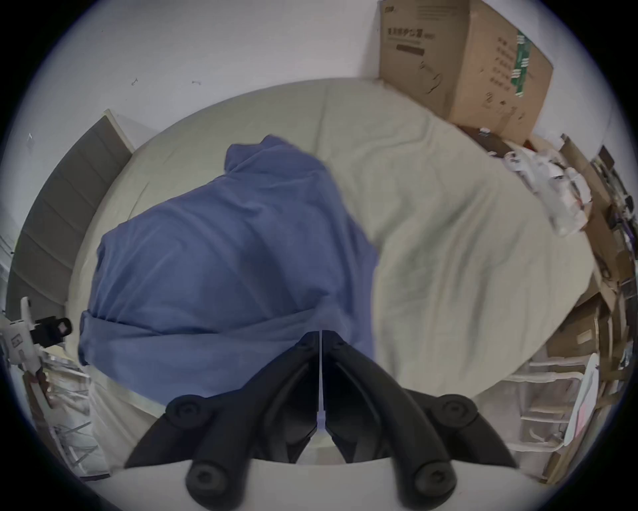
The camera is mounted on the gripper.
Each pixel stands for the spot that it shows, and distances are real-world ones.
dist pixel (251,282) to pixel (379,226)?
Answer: Best guess: 0.170 meters.
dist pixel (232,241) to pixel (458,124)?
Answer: Best guess: 0.703 meters.
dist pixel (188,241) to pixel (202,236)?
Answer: Best guess: 0.027 meters.
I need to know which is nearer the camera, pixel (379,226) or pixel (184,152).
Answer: Pixel (379,226) is nearer the lens.
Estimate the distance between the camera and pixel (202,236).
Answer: It's 0.229 meters away.
